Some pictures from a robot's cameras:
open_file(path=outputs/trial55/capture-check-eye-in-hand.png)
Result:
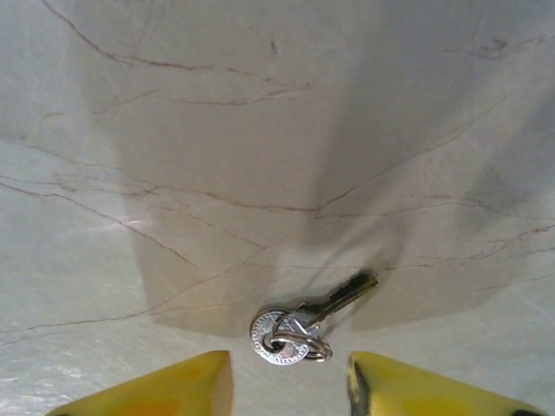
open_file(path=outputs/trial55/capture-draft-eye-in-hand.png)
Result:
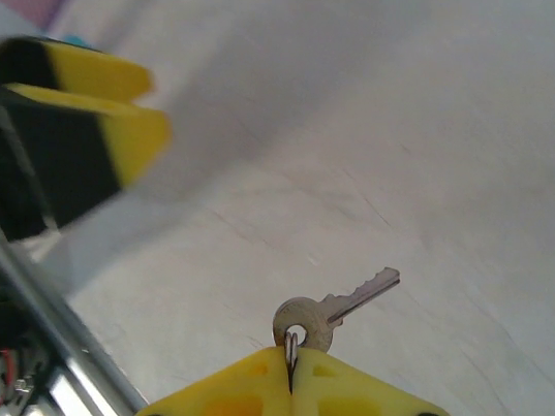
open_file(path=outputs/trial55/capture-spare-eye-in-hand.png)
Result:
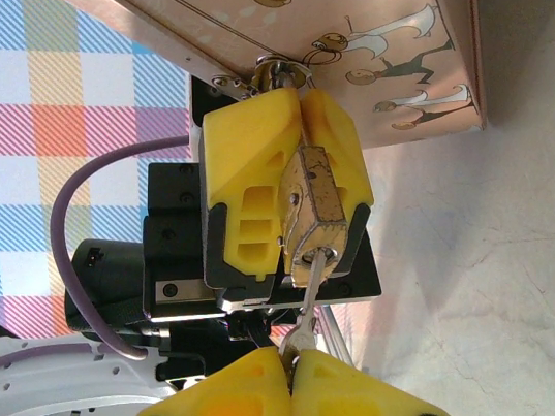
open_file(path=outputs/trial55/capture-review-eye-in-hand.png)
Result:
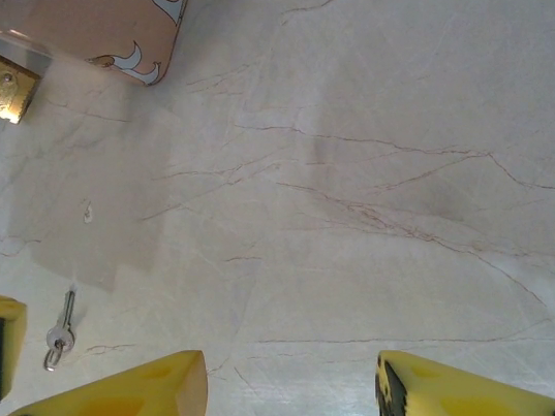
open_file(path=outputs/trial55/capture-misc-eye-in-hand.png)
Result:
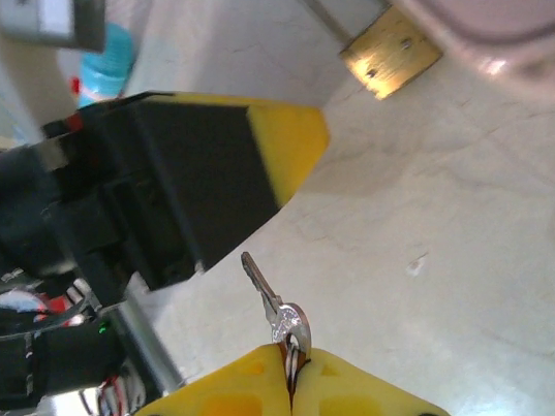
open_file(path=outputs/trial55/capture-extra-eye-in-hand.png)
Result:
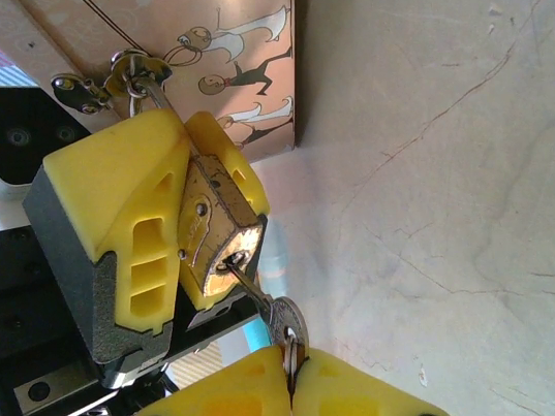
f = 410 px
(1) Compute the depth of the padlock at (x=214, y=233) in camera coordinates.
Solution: 9.9 cm
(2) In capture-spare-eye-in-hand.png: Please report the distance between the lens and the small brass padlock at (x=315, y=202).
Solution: 10.6 cm
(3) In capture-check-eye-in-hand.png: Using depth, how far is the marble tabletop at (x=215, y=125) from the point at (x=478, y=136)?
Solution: 5.0 cm
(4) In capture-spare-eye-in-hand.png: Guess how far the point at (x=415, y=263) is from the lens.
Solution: 31.2 cm
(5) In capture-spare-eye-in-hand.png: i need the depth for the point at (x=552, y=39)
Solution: 17.0 cm
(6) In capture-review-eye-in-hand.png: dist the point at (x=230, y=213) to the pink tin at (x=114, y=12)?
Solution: 9.2 cm
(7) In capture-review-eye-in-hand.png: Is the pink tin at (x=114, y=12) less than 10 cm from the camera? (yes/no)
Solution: no
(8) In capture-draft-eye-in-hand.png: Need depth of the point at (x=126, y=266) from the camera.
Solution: 35.9 cm
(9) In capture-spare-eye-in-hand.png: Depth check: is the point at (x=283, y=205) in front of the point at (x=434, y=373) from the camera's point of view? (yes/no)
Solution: yes
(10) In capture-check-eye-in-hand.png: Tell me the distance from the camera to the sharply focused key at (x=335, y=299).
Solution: 9.3 cm
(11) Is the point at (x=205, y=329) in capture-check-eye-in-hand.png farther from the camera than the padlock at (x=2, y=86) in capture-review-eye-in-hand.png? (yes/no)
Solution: no
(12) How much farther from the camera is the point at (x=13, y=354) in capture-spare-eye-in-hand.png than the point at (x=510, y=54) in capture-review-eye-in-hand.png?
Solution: 18.1 cm
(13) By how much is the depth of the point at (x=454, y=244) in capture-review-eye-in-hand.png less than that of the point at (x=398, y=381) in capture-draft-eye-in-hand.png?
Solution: 7.4 cm
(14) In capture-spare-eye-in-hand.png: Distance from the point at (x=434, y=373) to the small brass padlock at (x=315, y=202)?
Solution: 22.7 cm
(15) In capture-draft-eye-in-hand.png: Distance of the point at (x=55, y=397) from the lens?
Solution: 35.6 cm
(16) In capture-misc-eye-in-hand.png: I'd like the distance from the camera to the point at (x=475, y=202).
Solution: 13.6 cm
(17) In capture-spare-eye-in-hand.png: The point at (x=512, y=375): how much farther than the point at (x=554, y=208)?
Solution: 2.5 cm
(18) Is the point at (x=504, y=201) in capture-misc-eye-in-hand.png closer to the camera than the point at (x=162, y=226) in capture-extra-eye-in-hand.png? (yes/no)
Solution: no
